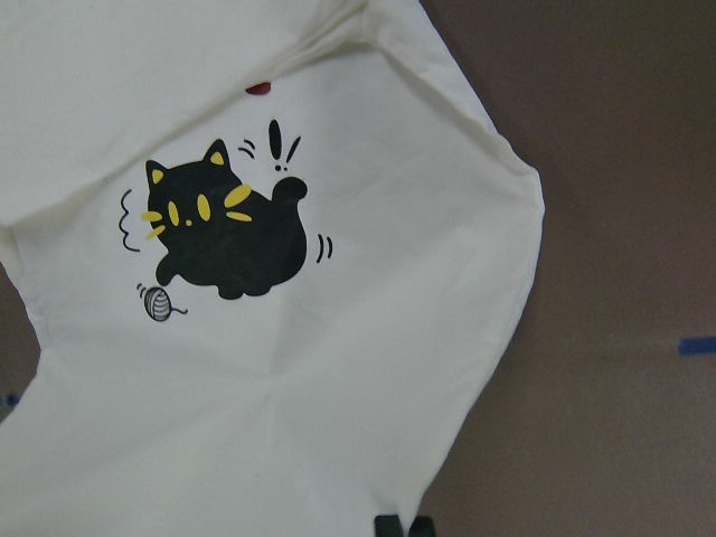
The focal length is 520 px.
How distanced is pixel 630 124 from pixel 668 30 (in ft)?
0.170

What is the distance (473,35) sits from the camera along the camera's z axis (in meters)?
0.316

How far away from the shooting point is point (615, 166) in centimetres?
30.2

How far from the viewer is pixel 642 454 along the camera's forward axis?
31.6 cm

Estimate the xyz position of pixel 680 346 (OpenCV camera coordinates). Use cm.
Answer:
(18.8, 4.7, 30.2)

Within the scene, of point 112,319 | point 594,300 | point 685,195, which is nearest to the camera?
point 685,195

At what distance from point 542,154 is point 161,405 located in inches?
12.35

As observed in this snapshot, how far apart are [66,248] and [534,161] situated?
360 mm

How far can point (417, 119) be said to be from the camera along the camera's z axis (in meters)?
0.332

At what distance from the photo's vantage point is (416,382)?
12.62 inches

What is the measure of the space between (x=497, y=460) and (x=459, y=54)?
0.871ft

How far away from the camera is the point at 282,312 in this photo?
36.0 cm

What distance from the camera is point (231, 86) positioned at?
364 millimetres

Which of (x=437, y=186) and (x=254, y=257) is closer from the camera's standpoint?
(x=437, y=186)

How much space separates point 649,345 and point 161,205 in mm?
346

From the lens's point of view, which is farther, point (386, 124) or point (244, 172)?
point (244, 172)

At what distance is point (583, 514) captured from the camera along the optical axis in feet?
1.064

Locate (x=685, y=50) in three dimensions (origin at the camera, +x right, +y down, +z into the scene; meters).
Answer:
(0.177, -0.118, 0.280)

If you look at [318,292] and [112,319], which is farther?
[112,319]

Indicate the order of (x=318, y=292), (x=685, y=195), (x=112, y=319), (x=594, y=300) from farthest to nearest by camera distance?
(x=112, y=319), (x=318, y=292), (x=594, y=300), (x=685, y=195)

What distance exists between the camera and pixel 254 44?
35.4 cm

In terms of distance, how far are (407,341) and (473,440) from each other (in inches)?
3.55

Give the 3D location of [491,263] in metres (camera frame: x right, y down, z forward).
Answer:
(0.082, -0.002, 0.319)
